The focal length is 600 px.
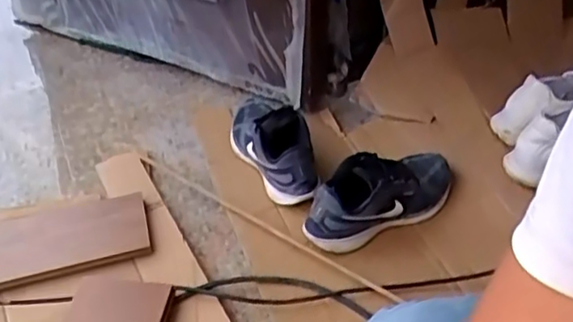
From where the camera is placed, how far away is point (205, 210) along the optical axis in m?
0.986

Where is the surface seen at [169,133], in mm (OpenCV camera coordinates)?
(-221, -53, 1134)

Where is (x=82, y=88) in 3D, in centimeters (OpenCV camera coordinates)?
(-42.9, -15.2, 125.9)

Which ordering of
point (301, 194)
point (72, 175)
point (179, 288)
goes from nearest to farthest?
point (179, 288), point (301, 194), point (72, 175)

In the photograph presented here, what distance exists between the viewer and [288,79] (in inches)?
43.74

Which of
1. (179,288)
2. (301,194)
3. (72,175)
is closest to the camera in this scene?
(179,288)

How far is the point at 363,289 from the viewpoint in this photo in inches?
33.33

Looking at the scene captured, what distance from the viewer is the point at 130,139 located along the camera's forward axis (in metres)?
1.128

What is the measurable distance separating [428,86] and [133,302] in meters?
0.660

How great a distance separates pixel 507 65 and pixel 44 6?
3.406ft

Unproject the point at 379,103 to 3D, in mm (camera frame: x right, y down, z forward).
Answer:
(172, -107, 1104)

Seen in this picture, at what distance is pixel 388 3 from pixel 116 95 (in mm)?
576

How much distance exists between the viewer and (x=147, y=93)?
1.224 metres

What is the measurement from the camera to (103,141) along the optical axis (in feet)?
3.728

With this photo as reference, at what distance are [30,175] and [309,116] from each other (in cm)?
52.5

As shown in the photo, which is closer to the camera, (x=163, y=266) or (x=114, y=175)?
(x=163, y=266)

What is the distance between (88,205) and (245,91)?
0.397 meters

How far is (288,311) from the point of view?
828 mm

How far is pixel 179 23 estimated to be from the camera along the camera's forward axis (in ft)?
3.748

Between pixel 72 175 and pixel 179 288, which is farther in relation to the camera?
pixel 72 175

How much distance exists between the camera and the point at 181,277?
85.9 centimetres

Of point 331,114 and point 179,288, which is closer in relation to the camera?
point 179,288

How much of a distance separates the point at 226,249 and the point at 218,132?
274mm
